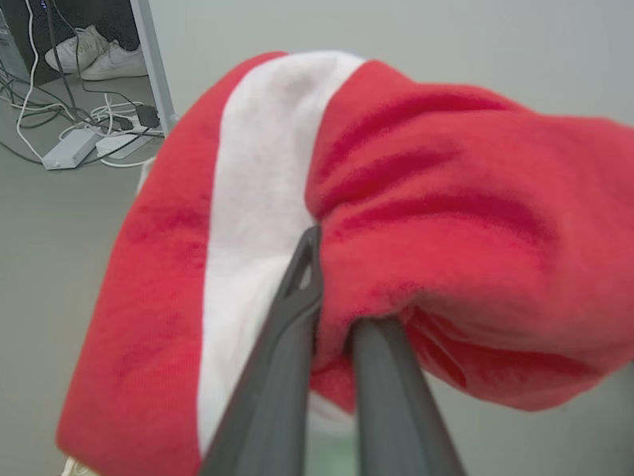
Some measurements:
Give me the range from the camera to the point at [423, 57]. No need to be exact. 48 centimeters
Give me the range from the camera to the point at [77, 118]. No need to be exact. 129 centimeters
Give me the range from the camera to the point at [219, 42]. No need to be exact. 62 centimeters
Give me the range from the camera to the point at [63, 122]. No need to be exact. 130 centimeters
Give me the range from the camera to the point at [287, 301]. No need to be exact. 8 centimeters
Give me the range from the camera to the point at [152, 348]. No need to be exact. 9 centimeters
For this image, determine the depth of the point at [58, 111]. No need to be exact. 136 centimeters
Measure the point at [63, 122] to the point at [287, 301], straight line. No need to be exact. 153 centimeters
